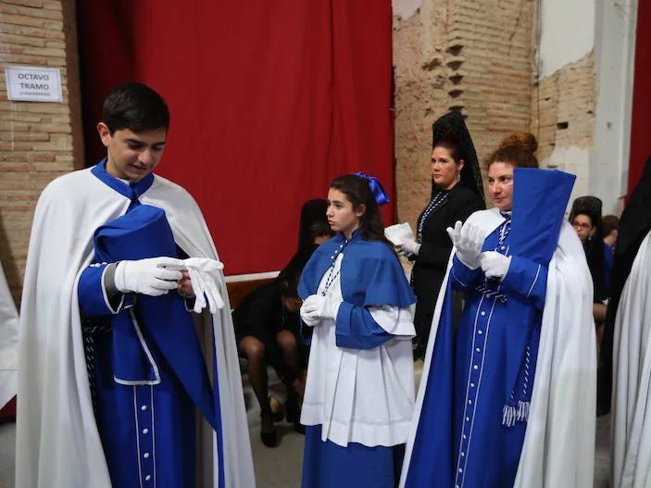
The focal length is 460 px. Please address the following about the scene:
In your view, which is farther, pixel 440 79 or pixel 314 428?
pixel 440 79

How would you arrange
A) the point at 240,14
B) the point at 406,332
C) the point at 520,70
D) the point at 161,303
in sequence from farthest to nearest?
the point at 520,70
the point at 240,14
the point at 406,332
the point at 161,303

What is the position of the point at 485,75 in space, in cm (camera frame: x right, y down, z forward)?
(178, -187, 501)

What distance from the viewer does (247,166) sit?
457 cm

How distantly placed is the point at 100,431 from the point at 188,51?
354cm

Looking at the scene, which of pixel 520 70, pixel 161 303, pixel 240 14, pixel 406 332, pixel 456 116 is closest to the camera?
pixel 161 303

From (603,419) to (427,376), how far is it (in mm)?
2403

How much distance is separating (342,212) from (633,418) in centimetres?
175

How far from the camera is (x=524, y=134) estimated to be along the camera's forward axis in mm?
2998

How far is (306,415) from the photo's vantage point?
2241 mm

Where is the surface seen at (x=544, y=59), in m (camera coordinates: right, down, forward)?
(2.53, -2.12, 5.16)

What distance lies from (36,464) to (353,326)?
1242 millimetres

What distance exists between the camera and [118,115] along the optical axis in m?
1.57

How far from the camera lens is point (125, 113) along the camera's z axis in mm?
1563

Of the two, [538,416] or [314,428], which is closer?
[538,416]

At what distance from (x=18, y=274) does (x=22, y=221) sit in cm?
39

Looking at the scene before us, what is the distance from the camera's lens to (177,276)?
1.46m

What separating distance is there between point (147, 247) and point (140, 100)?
49 centimetres

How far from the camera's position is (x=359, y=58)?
509 cm

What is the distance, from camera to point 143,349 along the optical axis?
160 centimetres

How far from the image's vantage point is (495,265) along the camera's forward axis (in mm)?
1827

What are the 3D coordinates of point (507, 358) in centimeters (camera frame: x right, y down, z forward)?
(79, 49, 197)

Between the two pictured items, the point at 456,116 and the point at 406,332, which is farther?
the point at 456,116
